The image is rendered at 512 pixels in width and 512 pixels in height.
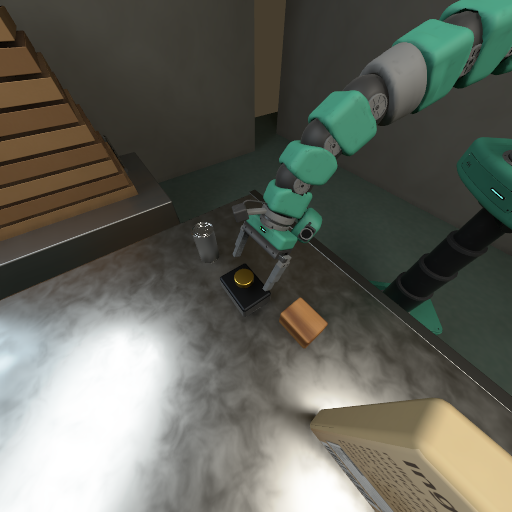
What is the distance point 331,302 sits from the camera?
62.2 centimetres

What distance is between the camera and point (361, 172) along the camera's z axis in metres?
2.462

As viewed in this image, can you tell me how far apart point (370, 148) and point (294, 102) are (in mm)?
1283

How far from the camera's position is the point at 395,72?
268 millimetres

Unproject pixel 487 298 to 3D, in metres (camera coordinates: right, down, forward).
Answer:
(1.699, 0.312, 1.487)

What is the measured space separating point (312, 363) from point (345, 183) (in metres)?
2.400

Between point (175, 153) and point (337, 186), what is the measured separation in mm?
1912

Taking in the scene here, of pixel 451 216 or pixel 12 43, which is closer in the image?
pixel 12 43

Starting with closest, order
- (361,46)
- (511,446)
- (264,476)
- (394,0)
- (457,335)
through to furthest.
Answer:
(264,476) < (511,446) < (457,335) < (394,0) < (361,46)

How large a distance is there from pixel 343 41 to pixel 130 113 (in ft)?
7.151

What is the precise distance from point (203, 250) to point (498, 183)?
849mm

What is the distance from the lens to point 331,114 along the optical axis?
0.942 feet

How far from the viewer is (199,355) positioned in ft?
1.733

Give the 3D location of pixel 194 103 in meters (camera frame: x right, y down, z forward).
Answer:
(-0.642, -1.591, 2.114)

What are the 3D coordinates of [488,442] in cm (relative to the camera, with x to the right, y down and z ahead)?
(16.6, 13.3, 14.5)

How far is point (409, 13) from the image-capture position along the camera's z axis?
5.161 ft

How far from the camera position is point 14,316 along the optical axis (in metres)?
0.592

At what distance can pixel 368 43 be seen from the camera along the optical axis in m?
1.854

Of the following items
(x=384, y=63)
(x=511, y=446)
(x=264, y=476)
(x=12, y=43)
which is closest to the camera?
(x=384, y=63)

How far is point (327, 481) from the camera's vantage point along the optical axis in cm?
39.0

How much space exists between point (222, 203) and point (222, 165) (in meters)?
0.809

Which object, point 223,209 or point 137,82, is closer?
point 223,209

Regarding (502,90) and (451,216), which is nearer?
(502,90)
